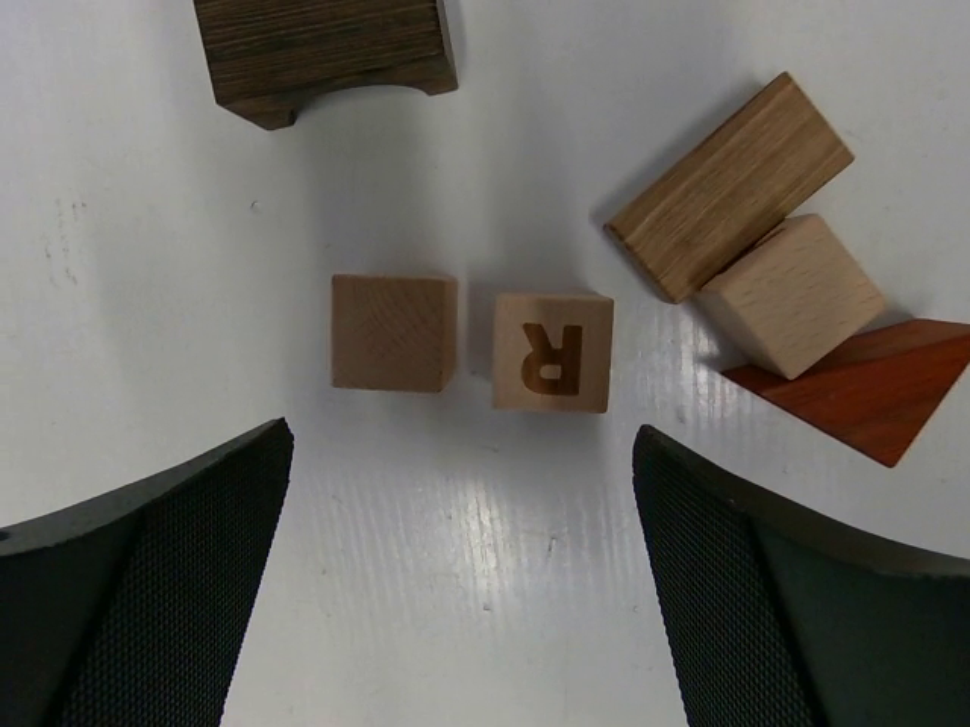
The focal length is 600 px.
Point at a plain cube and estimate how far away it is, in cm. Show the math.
Location: (391, 326)
Edges: (392, 389), (395, 277)
Size in the image = √((395 - 392)² + (389 - 277)²) = 112 px
Physical size ≈ 2.9 cm
Distance = focal length · physical size / size in the image = 600 · 2.9 / 112 = 15.5 cm
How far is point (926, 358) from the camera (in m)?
0.15
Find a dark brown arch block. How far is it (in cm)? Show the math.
Location: (278, 53)
Edges: (208, 65), (453, 65)
Size in the image = 453 - 208 = 245 px
Physical size ≈ 6.1 cm
Distance = focal length · physical size / size in the image = 600 · 6.1 / 245 = 14.9 cm
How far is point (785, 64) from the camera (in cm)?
16.3
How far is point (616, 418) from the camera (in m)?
0.18
